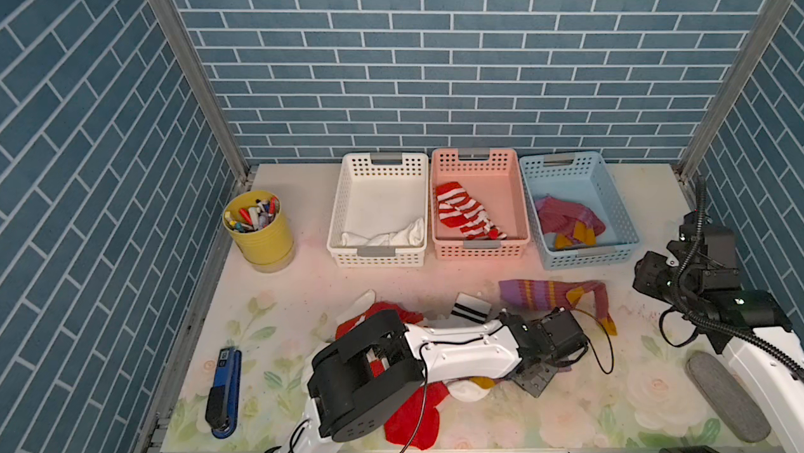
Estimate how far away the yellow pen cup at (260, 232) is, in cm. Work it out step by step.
Edge pixels: (236, 243), (283, 220)
True size ≈ 10.3 cm
Size in the image = √((283 - 236)² + (243 - 220)²) = 52 px
Focal length ≈ 470 px
Distance from the camera = focal length × true size / size in the image = 470 × 10.3 / 52 = 93.1 cm
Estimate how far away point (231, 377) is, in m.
0.86
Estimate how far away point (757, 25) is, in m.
0.95
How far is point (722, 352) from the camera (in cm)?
54.8
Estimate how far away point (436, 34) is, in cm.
97.5
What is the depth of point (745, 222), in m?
1.04
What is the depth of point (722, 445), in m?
0.81
